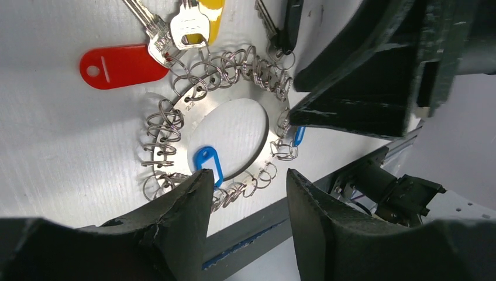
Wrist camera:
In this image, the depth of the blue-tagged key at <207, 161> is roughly 8 in.
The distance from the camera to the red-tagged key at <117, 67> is 5 in.
